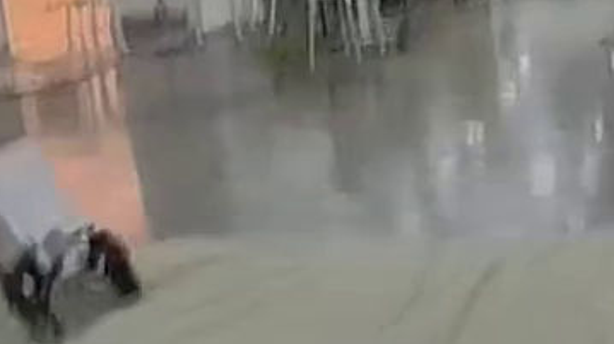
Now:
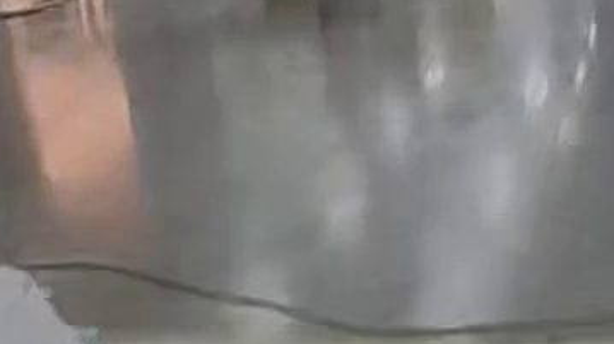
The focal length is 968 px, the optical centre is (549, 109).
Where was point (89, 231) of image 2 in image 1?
hidden
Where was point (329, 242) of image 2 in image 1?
hidden
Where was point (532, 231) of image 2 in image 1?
hidden
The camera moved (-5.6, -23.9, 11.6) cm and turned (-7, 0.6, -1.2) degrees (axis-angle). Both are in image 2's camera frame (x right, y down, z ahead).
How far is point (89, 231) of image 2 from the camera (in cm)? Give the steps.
Match in image 1: hidden, so can't triangulate
Depth by eye: about 236.7 cm
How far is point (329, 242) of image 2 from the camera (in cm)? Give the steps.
Match in image 1: hidden, so can't triangulate
Depth by eye: about 227.6 cm
